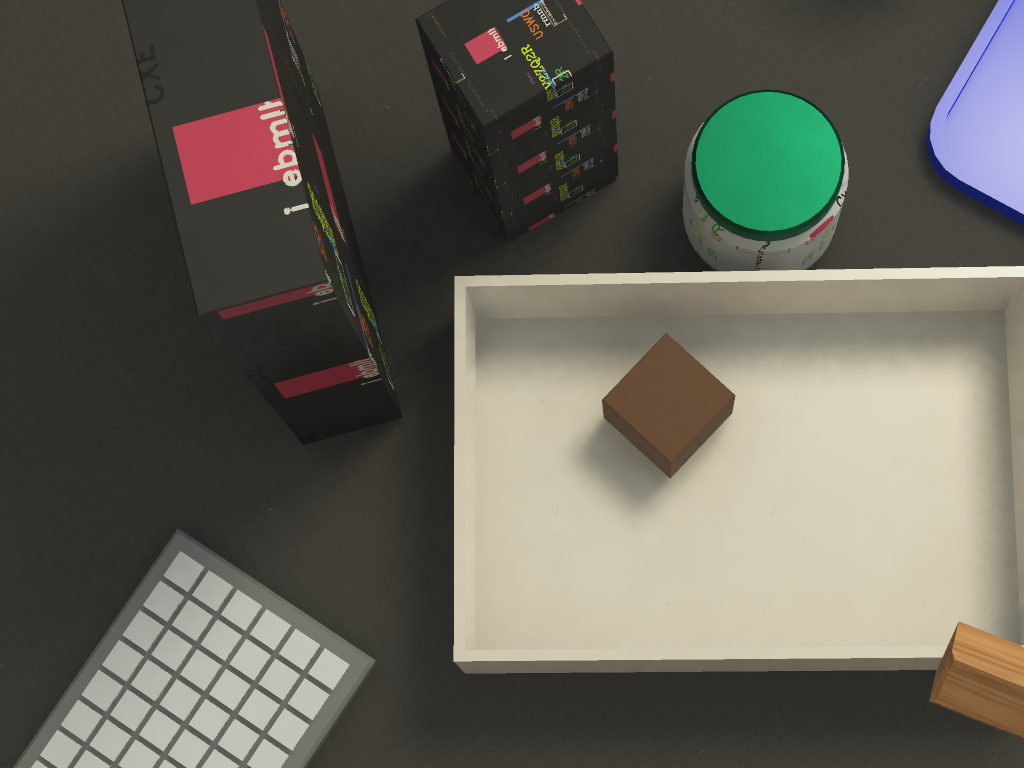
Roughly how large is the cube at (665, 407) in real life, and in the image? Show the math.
Real size ~ 5.6 cm
Edge pixels: (632, 443), (703, 367)
Size in the image = sqrt((703 - 632)**2 + (443 - 367)**2) = 104 px
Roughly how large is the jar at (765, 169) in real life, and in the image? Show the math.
Real size ~ 9.6 cm
Edge pixels: (765, 90), (765, 270)
Size in the image = 270 - 90 = 180 px
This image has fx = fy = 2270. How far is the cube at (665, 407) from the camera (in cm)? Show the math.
Depth = focal length * real size / size in the image = 2270 * 5.6 / 104 = 122.2 cm
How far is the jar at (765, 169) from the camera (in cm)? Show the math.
Depth = focal length * real size / size in the image = 2270 * 9.6 / 180 = 121.1 cm
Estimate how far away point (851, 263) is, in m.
1.248
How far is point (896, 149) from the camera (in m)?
1.260
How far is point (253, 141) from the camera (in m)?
0.967
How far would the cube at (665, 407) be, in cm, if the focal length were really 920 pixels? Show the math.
Depth = focal length * real size / size in the image = 920 * 5.6 / 104 = 49.5 cm
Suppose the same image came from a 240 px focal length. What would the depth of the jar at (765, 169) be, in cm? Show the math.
Depth = focal length * real size / size in the image = 240 * 9.6 / 180 = 12.8 cm
